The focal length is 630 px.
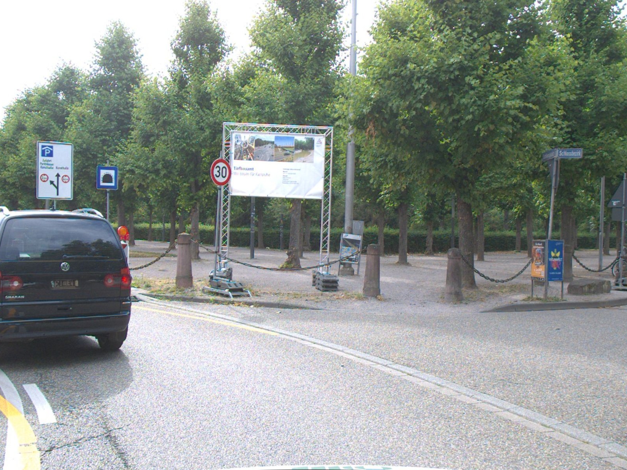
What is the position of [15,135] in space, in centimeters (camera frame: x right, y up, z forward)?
(-1936, 613, 4083)

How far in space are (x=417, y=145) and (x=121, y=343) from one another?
10112mm

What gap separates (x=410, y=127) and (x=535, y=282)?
6080 millimetres

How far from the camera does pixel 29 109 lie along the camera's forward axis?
135 ft

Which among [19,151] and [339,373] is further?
[19,151]

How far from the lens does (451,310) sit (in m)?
12.9

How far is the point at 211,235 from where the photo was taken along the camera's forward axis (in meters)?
61.7

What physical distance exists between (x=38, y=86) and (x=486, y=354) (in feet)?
136

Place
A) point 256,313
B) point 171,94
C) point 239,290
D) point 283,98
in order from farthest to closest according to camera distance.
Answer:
point 171,94 → point 283,98 → point 239,290 → point 256,313

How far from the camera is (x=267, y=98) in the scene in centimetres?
1954

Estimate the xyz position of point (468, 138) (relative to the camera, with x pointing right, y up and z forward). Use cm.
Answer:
(358, 212, 1459)

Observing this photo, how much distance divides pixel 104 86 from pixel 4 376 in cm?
2734

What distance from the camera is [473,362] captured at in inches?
292

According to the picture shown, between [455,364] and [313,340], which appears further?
[313,340]

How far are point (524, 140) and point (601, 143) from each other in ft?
18.9

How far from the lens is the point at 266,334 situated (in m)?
9.43

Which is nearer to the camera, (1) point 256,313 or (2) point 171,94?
(1) point 256,313

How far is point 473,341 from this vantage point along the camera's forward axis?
8950 mm

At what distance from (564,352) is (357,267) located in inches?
610

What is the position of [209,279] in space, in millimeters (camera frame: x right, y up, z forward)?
(-2798, -1153, 17002)

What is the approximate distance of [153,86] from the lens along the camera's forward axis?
25.0 meters

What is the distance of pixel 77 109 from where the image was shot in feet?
105

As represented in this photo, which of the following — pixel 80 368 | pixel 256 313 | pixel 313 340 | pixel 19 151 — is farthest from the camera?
pixel 19 151
